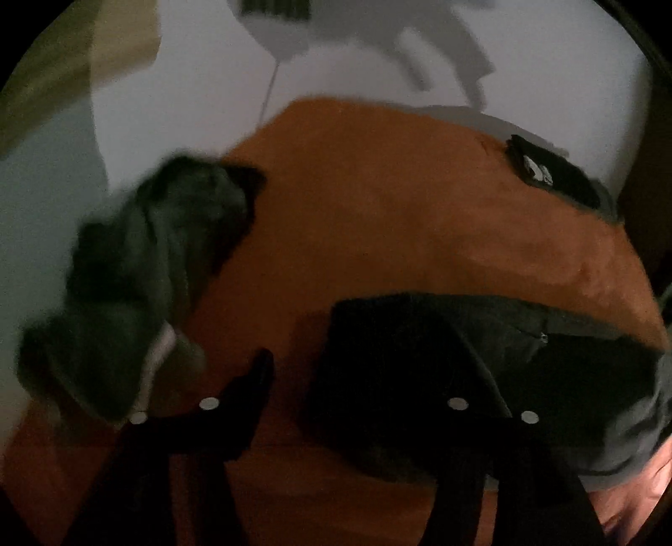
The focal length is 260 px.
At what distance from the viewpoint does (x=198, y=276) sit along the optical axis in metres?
0.343

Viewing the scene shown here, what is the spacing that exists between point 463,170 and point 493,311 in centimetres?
46.3

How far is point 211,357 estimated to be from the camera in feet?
0.961

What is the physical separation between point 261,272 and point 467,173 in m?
0.583

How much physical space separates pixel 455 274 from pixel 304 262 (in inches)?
9.63

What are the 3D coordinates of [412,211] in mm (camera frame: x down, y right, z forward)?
(-140, 154, 482)

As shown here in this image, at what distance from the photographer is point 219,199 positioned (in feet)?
1.342

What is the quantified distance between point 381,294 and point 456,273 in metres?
0.145

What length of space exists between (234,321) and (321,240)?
0.628 ft

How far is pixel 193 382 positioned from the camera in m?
0.268

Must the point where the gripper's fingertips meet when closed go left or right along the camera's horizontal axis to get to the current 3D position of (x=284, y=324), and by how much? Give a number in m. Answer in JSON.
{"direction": "left", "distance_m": 0.064}

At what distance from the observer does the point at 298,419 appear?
25.4 cm

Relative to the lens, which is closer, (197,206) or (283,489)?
(283,489)

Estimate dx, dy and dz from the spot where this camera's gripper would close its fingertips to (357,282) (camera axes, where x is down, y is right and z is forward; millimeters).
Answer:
(-34, 34, 239)

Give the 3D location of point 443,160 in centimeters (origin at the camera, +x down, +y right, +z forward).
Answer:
(-33.6, 30.2, 61.3)

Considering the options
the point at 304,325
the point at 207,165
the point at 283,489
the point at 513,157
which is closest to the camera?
the point at 283,489

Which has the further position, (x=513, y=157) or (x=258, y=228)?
(x=513, y=157)

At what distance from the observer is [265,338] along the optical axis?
12.35 inches

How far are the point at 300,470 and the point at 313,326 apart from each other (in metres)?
0.179

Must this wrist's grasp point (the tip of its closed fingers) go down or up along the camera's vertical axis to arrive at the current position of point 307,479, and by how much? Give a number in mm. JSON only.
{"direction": "down", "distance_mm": 169}

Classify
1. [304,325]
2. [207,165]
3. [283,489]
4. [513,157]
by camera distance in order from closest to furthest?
1. [283,489]
2. [304,325]
3. [207,165]
4. [513,157]

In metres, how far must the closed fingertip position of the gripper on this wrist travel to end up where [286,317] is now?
0.213

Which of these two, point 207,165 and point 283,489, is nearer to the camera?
point 283,489

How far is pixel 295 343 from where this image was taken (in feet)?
1.021

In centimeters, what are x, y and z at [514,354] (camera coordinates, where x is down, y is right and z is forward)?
(10.2, 25.3, 28.8)

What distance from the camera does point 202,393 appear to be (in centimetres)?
26.2

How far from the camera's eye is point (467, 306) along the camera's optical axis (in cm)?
30.9
